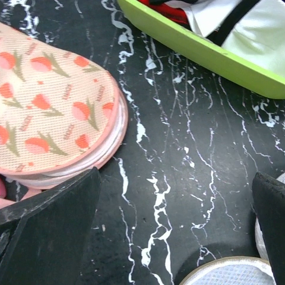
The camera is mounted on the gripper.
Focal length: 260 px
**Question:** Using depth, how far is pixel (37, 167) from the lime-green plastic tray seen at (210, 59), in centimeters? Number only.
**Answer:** 25.6

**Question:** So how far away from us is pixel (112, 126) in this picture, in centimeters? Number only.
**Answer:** 33.6

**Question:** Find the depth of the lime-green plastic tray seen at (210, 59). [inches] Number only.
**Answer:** 13.3

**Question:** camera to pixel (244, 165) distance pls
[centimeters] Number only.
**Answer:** 34.0

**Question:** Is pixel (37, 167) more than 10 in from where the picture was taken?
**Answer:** Yes

